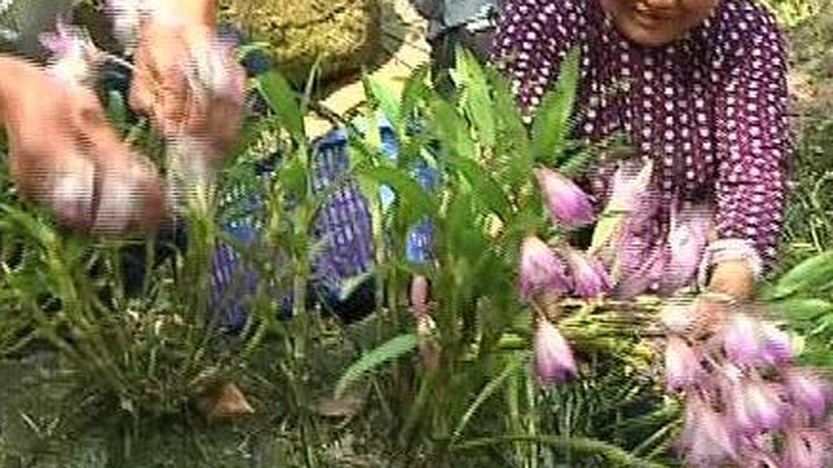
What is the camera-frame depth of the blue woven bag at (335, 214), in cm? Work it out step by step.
Opposite edges: (215, 245), (432, 243)
Physical span across the view ≈ 17.9 cm
Span in the image = √((432 − 215)² + (245 − 243)²) = 217 px
Focal length ≈ 1690 px
Depth = focal length × physical span ÷ span in the image = 1690 × 17.9 ÷ 217 = 139.4 cm
